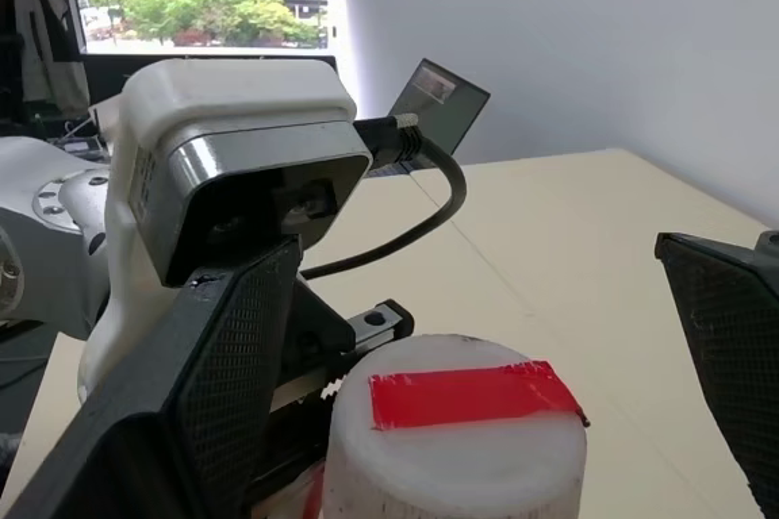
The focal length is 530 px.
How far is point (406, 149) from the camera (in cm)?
14.6
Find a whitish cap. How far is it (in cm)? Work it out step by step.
Location: (461, 431)
Endpoints: (330, 429), (586, 429)
Size in the image = 586 - 330 = 256 px
Physical size ≈ 4.7 cm
Distance = focal length * physical size / size in the image = 530 * 4.7 / 256 = 9.7 cm
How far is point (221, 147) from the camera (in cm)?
9.8
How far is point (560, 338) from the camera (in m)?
0.462
